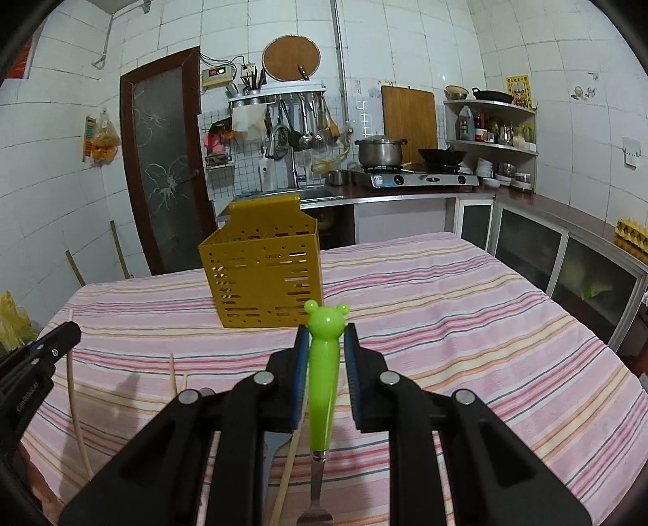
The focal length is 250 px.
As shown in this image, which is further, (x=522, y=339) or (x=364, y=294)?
(x=364, y=294)

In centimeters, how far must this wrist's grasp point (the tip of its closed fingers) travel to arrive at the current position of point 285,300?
19.7

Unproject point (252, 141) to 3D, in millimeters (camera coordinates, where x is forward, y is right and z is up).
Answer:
(1361, -446, 771)

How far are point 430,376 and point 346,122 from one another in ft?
5.100

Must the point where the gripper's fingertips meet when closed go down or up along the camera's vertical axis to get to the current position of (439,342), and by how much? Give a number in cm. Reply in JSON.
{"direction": "down", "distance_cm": 5.6}

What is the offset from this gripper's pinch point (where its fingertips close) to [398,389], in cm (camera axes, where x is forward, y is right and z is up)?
(-6.1, 2.2, -0.2)

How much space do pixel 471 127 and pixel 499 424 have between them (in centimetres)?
196.4

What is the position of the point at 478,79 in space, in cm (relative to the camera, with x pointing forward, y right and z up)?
(137.7, 132.0, 160.7)

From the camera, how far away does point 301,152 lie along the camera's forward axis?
141.5 centimetres

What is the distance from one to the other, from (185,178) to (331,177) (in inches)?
38.21

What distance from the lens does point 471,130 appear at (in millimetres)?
1378

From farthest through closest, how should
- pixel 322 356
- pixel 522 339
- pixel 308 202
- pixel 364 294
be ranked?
pixel 308 202 > pixel 364 294 > pixel 522 339 > pixel 322 356

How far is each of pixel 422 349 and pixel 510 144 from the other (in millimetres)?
1811

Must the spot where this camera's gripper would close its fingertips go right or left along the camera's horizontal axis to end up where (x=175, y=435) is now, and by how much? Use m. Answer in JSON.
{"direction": "left", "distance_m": 0.039}

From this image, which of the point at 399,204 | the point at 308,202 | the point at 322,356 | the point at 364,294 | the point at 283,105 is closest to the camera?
the point at 322,356

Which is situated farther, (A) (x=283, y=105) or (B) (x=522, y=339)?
(A) (x=283, y=105)

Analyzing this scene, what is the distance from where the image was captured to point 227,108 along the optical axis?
124.2cm

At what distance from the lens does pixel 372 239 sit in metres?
1.215

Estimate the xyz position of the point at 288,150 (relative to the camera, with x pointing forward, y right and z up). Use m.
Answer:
(1.337, -0.213, 0.673)

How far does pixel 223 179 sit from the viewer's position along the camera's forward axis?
1446 millimetres

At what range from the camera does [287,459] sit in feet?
0.537

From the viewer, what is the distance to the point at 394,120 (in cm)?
145.0

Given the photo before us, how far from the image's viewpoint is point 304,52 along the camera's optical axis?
115.8cm

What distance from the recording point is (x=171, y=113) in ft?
3.895

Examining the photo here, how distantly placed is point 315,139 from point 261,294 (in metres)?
1.310

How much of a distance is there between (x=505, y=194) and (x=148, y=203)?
93.06 inches
